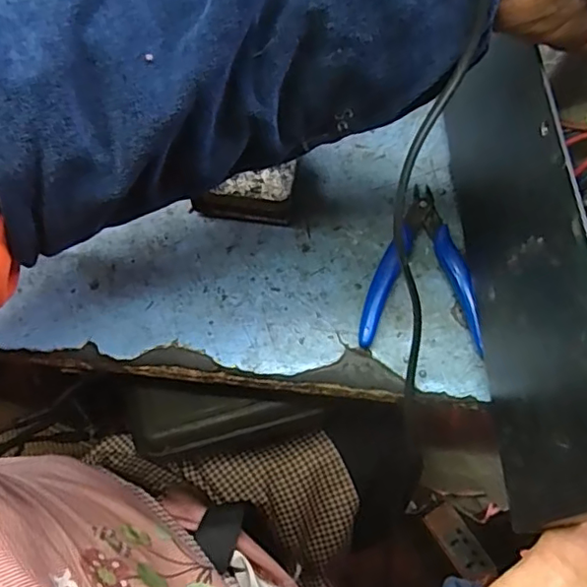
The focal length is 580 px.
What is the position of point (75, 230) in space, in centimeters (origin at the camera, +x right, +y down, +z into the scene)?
(-10.4, -3.0, 27.9)

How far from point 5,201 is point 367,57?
164mm

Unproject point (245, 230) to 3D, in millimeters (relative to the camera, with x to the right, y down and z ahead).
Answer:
(-33, -43, 402)

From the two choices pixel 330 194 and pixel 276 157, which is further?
pixel 330 194

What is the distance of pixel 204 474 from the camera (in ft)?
1.851

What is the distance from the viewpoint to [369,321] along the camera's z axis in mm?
360

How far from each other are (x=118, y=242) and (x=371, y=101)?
0.208 m

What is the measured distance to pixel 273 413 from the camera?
0.458 meters

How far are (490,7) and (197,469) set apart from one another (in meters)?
0.466

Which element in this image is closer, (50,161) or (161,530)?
(50,161)

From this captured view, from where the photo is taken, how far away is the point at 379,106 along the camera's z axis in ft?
0.884

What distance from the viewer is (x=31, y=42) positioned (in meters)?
0.228

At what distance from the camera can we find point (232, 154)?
271 mm

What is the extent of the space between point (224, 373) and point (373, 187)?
171 millimetres

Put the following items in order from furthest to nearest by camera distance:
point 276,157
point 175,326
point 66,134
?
point 175,326
point 276,157
point 66,134

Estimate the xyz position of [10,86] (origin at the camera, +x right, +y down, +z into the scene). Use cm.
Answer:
(-10.8, -7.9, 22.3)

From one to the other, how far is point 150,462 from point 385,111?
403mm

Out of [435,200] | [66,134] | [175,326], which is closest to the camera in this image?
[66,134]

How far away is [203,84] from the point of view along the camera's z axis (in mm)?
231

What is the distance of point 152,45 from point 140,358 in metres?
0.191

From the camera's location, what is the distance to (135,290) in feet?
1.244

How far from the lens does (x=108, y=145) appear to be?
246 millimetres

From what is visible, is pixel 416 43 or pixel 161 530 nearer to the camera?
pixel 416 43
